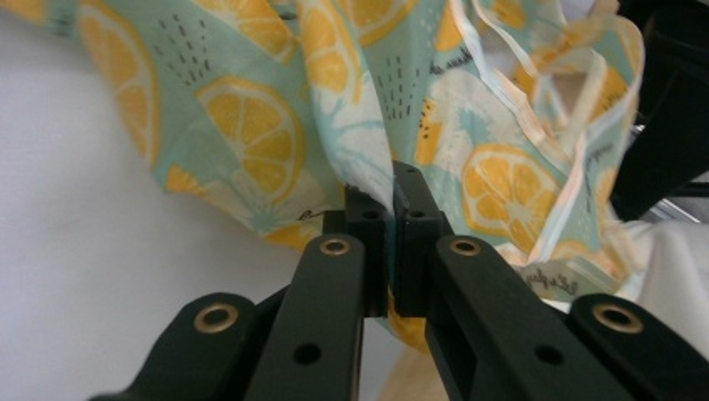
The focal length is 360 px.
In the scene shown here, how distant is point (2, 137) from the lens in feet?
0.499

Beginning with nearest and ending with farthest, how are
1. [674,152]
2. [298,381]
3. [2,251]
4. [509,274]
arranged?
1. [298,381]
2. [509,274]
3. [2,251]
4. [674,152]

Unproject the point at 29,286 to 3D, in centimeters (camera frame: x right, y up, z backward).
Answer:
(-13.3, -3.5, -14.8)

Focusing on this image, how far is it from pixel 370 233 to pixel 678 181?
51.3cm

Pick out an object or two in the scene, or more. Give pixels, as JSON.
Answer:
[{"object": "lemon-print cloth", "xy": [251, 142]}]

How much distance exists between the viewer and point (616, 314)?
0.197ft

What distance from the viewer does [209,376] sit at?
0.049 meters

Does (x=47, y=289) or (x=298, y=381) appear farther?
(x=47, y=289)

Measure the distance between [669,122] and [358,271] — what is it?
49.1 cm

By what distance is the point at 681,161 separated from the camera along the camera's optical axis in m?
0.413

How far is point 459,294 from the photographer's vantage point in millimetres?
63

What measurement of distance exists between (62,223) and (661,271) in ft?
1.264

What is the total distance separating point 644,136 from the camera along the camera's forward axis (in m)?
0.424

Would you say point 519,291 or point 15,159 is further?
point 15,159

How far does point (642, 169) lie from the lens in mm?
442

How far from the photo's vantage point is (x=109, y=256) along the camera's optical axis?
0.526 ft

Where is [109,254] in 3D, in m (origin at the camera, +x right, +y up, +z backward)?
(-0.109, -0.024, -0.161)
